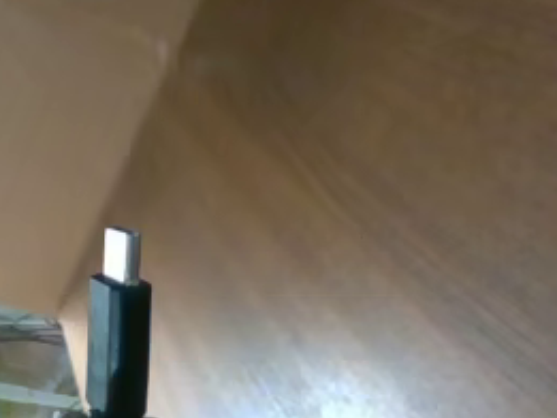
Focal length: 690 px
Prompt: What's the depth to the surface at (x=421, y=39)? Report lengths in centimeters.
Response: 50.5 centimeters

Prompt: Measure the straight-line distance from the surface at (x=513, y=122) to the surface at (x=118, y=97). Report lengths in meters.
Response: 0.518 meters

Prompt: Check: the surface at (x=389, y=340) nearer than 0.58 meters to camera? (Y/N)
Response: Y

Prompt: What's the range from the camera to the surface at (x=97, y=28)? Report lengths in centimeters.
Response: 77.9 centimeters

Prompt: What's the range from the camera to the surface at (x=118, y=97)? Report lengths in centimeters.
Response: 82.2 centimeters

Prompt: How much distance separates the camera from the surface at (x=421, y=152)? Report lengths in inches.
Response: 18.7 inches

